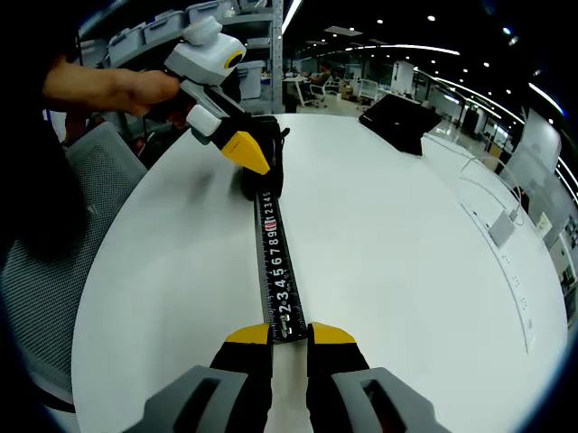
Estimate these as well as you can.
what depth is the blade @ (274,262) at
Options: 0.04 meters | 0.14 meters | 0.27 meters | 0.08 meters
0.14 meters

Which one is deeper in the image, the point at (177,353) or the point at (405,206)?
Options: the point at (405,206) | the point at (177,353)
the point at (405,206)

The point at (371,225) and the point at (378,104): which is further from the camera?
Options: the point at (378,104) | the point at (371,225)
the point at (378,104)

Next, the distance between the blade @ (274,262) and the point at (378,104).
Options: 1.00 meters | 0.57 meters
0.57 meters

